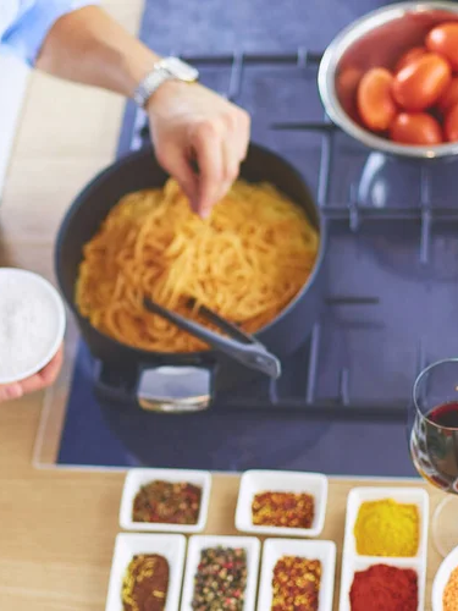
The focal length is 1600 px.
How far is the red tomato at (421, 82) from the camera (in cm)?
162.8
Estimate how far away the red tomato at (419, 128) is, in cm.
161.5
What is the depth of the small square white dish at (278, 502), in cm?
145.1
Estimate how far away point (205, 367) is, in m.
1.520
